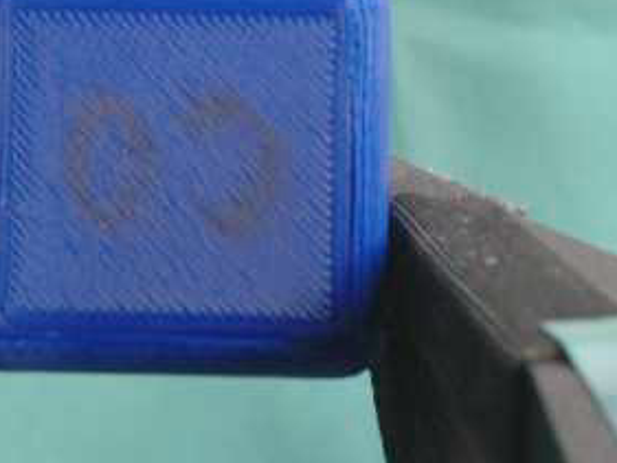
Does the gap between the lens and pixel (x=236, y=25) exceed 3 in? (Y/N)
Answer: Y
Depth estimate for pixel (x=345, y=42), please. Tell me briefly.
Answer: The depth is 5 in.
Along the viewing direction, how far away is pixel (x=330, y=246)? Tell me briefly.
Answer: Estimated at 5 in.
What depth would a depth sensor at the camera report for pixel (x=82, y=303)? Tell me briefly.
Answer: It's roughly 5 in from the lens.
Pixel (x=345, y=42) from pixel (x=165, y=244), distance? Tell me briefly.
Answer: That's roughly 1 in.
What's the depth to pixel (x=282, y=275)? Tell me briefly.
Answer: That's 5 in.
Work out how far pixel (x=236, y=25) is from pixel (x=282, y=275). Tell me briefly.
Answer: 1 in or so.
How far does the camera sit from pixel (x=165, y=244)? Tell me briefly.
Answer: I'd say 5 in.
